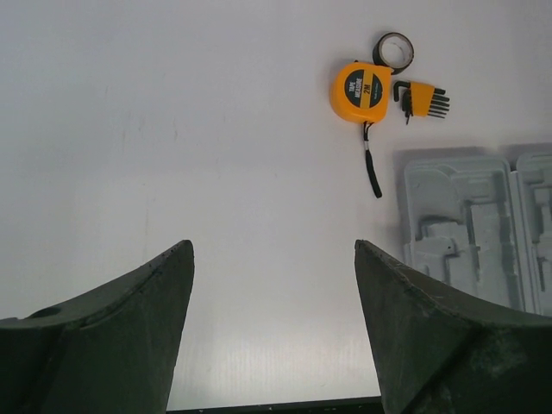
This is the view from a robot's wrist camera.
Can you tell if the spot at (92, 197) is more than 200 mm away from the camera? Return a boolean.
true
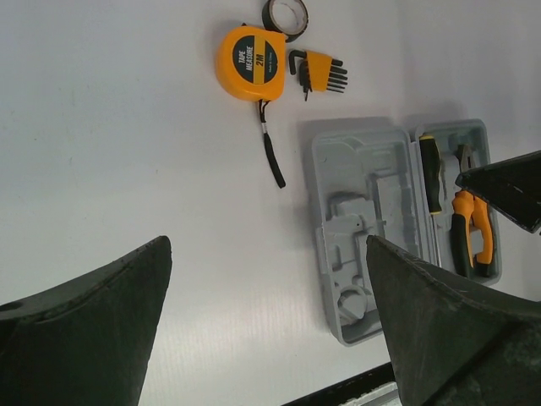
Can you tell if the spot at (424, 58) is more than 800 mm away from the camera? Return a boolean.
false
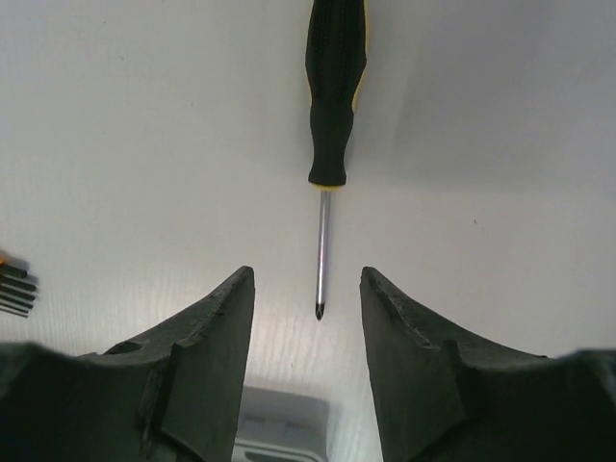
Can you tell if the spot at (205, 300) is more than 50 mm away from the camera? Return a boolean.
true
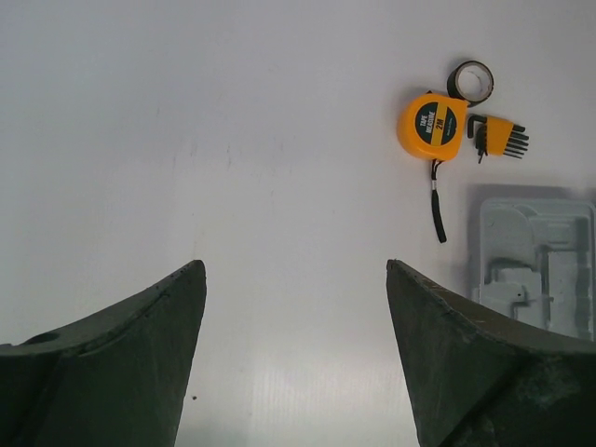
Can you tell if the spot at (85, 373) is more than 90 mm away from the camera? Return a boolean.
false
